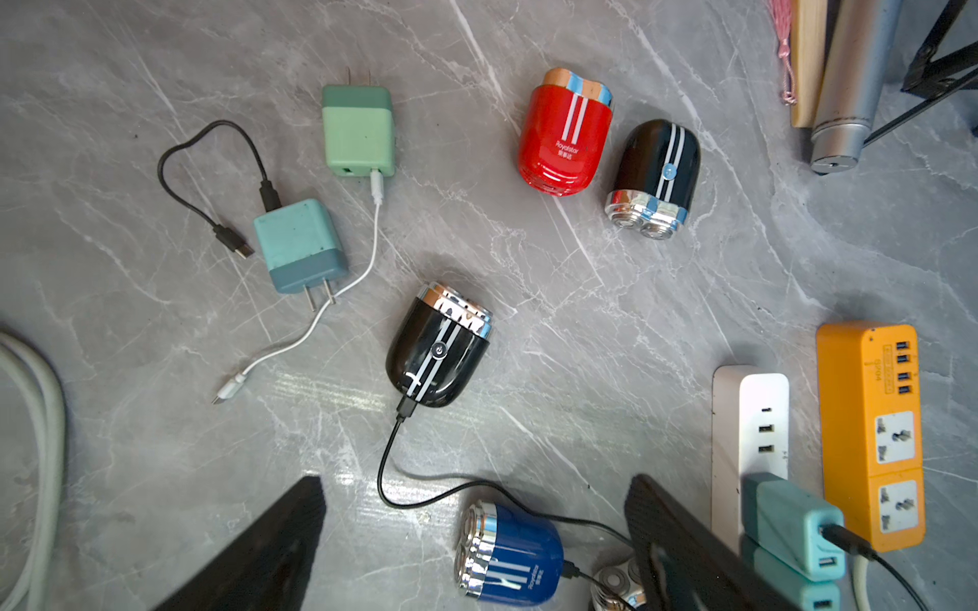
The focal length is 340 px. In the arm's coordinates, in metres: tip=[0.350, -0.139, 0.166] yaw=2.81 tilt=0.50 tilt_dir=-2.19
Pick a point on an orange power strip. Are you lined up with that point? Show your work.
Orange power strip: pixel (867, 353)
Where the gripper would land: (449, 388)
Gap right in the picture ≈ 0.308 m
Gap up in the picture ≈ 0.013 m
Picture right, in the arm's axes = (cos(yaw), sin(yaw)) = (cos(2.81), sin(2.81)) = (-0.946, 0.326)
Picture up, in the arm's axes = (-sin(yaw), cos(yaw)) = (-0.326, -0.946)
Move = gap right × picture right + gap up × picture up = 0.308 × (-0.946, 0.326) + 0.013 × (-0.326, -0.946) = (-0.296, 0.088) m
Goal = tip + move = (0.350, -0.139) + (-0.296, 0.088) = (0.054, -0.051) m
Distance to move = √((-0.296)² + 0.088²) = 0.309 m
Lined up (within 0.02 m)? 0.309 ≥ 0.02, so no
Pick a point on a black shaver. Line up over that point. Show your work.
Black shaver: pixel (439, 344)
Where the gripper would land: (449, 388)
Gap right in the picture ≈ -0.007 m
Gap up in the picture ≈ 0.025 m
Picture right, in the arm's axes = (cos(yaw), sin(yaw)) = (cos(2.81), sin(2.81)) = (-0.946, 0.326)
Picture up, in the arm's axes = (-sin(yaw), cos(yaw)) = (-0.326, -0.946)
Move = gap right × picture right + gap up × picture up = -0.007 × (-0.946, 0.326) + 0.025 × (-0.326, -0.946) = (-0.002, -0.026) m
Goal = tip + move = (0.350, -0.139) + (-0.002, -0.026) = (0.348, -0.165) m
Distance to move = √((-0.002)² + (-0.026)²) = 0.026 m
Lined up already (within 0.02 m)? 0.026 ≥ 0.02, so no
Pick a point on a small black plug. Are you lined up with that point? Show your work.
Small black plug: pixel (229, 238)
Where the gripper would land: (449, 388)
Gap right in the picture ≈ -0.137 m
Gap up in the picture ≈ 0.089 m
Picture right, in the arm's axes = (cos(yaw), sin(yaw)) = (cos(2.81), sin(2.81)) = (-0.946, 0.326)
Picture up, in the arm's axes = (-sin(yaw), cos(yaw)) = (-0.326, -0.946)
Move = gap right × picture right + gap up × picture up = -0.137 × (-0.946, 0.326) + 0.089 × (-0.326, -0.946) = (0.101, -0.129) m
Goal = tip + move = (0.350, -0.139) + (0.101, -0.129) = (0.451, -0.268) m
Distance to move = √(0.101² + (-0.129)²) = 0.164 m
Lined up (within 0.02 m)? 0.164 ≥ 0.02, so no
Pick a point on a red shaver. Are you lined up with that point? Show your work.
Red shaver: pixel (568, 117)
Where the gripper would land: (449, 388)
Gap right in the picture ≈ 0.076 m
Gap up in the picture ≈ 0.160 m
Picture right, in the arm's axes = (cos(yaw), sin(yaw)) = (cos(2.81), sin(2.81)) = (-0.946, 0.326)
Picture up, in the arm's axes = (-sin(yaw), cos(yaw)) = (-0.326, -0.946)
Move = gap right × picture right + gap up × picture up = 0.076 × (-0.946, 0.326) + 0.160 × (-0.326, -0.946) = (-0.124, -0.127) m
Goal = tip + move = (0.350, -0.139) + (-0.124, -0.127) = (0.226, -0.266) m
Distance to move = √((-0.124)² + (-0.127)²) = 0.177 m
Lined up (within 0.02 m)? 0.177 ≥ 0.02, so no
